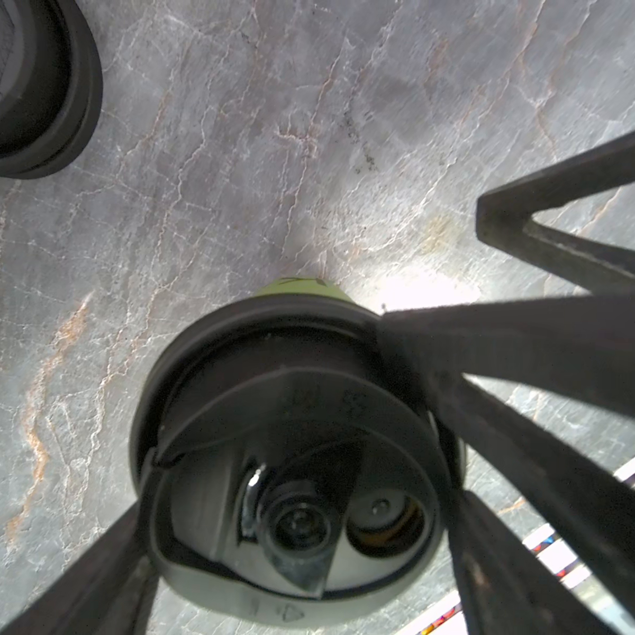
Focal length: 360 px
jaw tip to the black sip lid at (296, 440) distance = 3 cm
